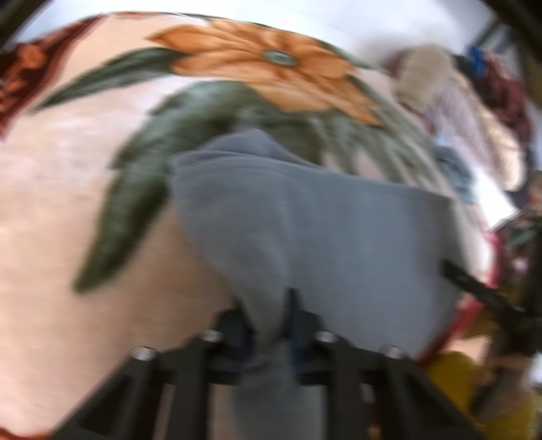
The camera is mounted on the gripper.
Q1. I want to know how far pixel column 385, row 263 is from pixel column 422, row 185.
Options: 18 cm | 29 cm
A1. 18 cm

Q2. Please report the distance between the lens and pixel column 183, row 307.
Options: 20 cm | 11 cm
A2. 11 cm

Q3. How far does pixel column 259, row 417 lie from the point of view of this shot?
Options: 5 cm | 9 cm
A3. 9 cm

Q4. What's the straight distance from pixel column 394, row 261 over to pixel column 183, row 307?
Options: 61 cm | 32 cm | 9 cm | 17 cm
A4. 17 cm

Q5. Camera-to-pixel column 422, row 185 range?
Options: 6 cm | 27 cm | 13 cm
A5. 27 cm

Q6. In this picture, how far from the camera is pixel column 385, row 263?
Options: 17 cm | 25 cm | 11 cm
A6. 17 cm

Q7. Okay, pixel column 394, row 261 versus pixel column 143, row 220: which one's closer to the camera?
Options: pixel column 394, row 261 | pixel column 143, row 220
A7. pixel column 143, row 220

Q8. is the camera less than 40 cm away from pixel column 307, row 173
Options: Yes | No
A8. Yes

